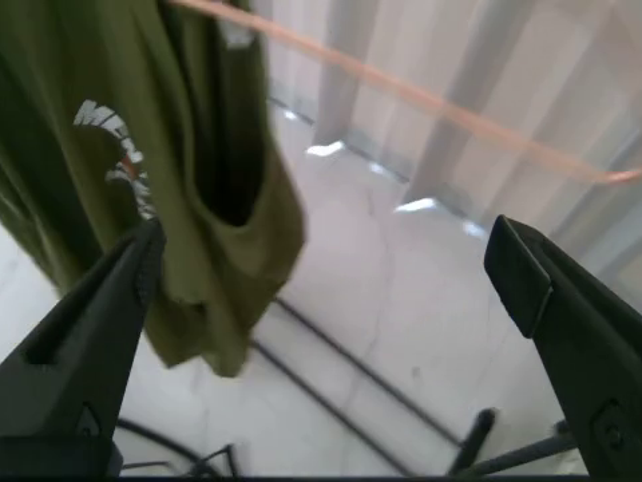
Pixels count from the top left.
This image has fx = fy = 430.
Measure the straight-line distance from the point at [464, 137] to the point at [547, 220]. Give it in m. Approximately 0.34 meters.
Not the pixel distance, the real one: how far is the point at [466, 281] from the point at [456, 93] (m)? Approximately 0.57 meters.
Say the depth of the point at [379, 375]. Give it in m. Approximately 1.18 meters.
Tell me the distance between the point at [327, 188] and the point at [379, 375]. Give it in m. Approximately 0.68 meters.
